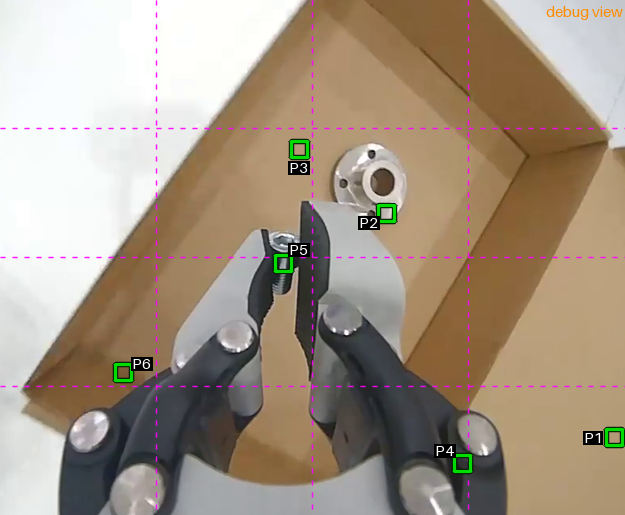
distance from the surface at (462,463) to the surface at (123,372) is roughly 21.8 cm
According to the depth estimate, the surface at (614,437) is 25.7 cm from the camera.
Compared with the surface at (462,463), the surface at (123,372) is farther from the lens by 16.7 cm.
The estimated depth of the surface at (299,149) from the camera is 25.0 cm.
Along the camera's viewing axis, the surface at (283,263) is 11.5 cm out.
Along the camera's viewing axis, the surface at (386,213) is 25.6 cm out.
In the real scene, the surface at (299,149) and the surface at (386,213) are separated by 7.1 cm, point to point.
